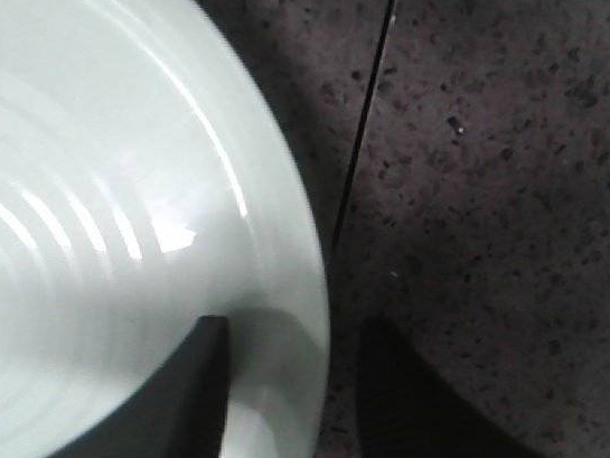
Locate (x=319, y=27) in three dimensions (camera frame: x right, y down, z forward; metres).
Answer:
(0.003, -0.039, 0.107)

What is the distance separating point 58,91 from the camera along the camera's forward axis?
0.346 feet

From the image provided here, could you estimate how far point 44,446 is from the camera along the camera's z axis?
0.418ft

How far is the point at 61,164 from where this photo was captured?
0.362 feet

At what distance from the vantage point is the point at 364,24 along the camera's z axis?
106mm

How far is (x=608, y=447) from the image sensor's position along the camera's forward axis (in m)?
0.130

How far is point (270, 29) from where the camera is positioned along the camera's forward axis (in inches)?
4.24

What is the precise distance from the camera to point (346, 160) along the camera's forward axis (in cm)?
11.4

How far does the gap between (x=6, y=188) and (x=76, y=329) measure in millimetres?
33

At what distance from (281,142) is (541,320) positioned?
0.071m

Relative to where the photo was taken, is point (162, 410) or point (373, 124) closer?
point (162, 410)

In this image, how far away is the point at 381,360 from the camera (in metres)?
0.097

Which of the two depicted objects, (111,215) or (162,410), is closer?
(162,410)

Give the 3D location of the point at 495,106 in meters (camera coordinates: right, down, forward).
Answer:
(0.038, -0.025, 0.111)

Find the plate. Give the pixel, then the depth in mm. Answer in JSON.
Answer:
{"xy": [75, 225], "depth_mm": 114}

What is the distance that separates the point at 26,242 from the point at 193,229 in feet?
0.118

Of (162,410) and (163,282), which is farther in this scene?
(163,282)

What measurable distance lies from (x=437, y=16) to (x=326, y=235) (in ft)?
0.161
